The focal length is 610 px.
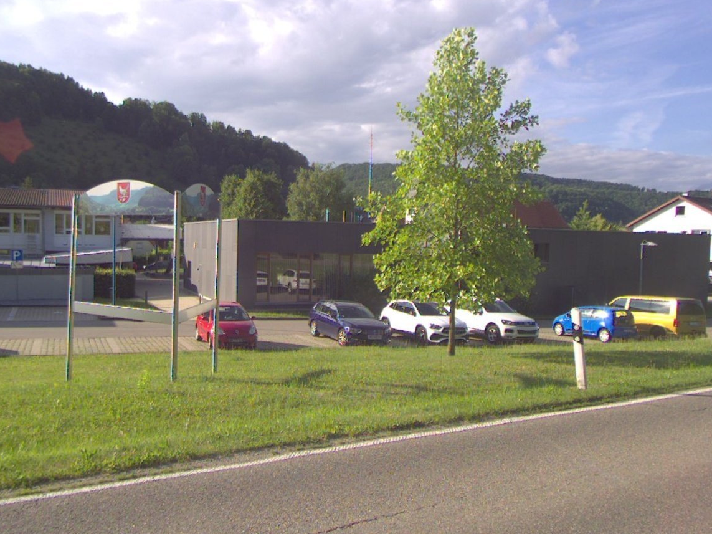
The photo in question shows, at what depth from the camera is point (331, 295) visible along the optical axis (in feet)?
119

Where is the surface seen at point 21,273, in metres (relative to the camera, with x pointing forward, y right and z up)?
(31.14, -18.14, -0.34)

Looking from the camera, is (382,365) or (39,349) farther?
(39,349)

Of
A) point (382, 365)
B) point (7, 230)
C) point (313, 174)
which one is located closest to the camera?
point (382, 365)

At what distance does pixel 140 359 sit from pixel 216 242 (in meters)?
4.05

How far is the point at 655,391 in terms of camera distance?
8.70 meters

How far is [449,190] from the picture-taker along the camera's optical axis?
56.9ft

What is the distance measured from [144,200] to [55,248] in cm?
3882

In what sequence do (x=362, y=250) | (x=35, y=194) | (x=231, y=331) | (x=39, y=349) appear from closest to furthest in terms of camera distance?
(x=39, y=349) < (x=231, y=331) < (x=362, y=250) < (x=35, y=194)

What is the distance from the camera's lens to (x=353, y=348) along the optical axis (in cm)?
1762

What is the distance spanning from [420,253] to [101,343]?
425 inches

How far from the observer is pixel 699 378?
10.0m

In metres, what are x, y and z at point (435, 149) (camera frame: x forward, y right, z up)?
(15.77, 1.92, 2.82)

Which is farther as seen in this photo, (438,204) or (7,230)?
(7,230)

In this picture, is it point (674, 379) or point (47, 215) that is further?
point (47, 215)

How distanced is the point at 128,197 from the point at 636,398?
8.27 m

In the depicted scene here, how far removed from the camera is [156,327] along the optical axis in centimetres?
2384

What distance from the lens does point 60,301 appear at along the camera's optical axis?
3024 centimetres

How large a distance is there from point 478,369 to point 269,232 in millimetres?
24067

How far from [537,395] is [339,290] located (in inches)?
1111

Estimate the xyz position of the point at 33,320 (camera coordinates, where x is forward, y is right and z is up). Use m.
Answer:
(24.28, -13.59, -2.18)

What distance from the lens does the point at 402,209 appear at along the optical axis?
53.1ft

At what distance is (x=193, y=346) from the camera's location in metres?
18.7
